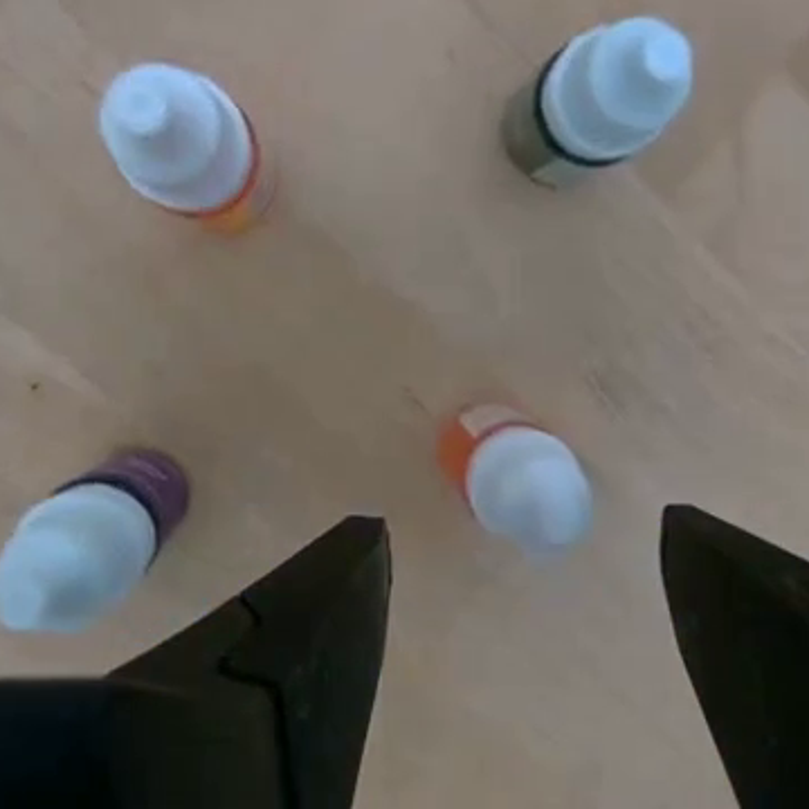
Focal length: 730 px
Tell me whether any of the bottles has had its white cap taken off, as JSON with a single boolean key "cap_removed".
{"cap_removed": false}

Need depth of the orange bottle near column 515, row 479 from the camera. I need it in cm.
10.0 cm

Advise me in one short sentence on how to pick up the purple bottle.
Grip it gently around its sides, keeping it upright and without squeezing hard.

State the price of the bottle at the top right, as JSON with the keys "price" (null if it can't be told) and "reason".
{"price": null, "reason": "The photo doesn't show what the bottle costs."}

